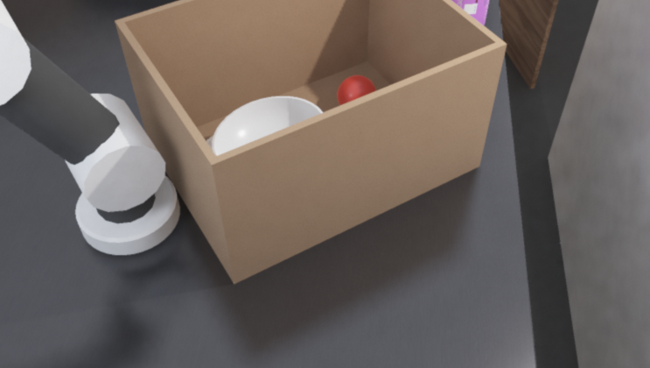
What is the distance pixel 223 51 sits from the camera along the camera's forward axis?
101.8cm

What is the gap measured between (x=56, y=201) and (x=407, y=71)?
0.55 m

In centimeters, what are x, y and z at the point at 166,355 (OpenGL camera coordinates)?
(-18.7, -20.2, -82.9)

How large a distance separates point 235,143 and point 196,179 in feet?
0.52

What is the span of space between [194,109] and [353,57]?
0.937ft

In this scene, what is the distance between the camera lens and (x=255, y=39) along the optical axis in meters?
1.03

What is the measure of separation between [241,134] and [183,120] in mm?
221

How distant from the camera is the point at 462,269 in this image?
906 millimetres

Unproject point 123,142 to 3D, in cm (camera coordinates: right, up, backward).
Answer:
(-23.4, 4.8, -81.6)

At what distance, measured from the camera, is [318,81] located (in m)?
1.16

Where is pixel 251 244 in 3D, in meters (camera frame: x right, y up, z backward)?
(-0.090, -0.075, -0.860)

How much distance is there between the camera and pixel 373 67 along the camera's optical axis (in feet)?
3.87

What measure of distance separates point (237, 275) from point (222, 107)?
0.31 m

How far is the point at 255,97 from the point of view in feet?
3.65

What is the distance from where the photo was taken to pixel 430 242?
936mm

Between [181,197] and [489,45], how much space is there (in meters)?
0.47

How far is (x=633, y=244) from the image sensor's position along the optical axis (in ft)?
4.21

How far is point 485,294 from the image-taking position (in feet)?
2.89
